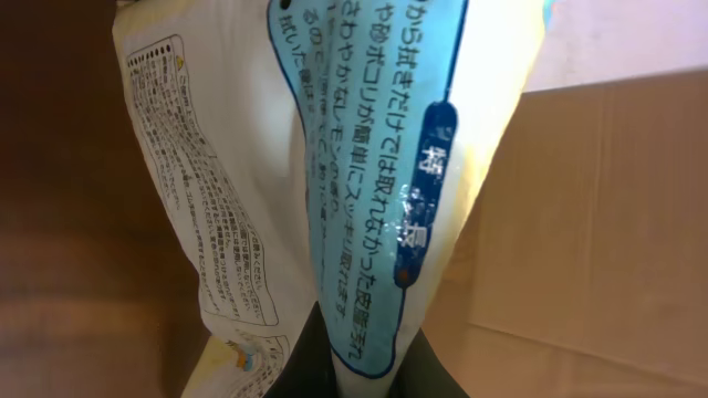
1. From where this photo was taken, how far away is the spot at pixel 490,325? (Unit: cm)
about 63.7 centimeters
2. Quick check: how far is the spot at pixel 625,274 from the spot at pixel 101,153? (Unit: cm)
about 66.2 centimeters
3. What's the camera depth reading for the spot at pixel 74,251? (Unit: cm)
about 14.7 centimeters
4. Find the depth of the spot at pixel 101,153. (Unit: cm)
about 15.3 centimeters
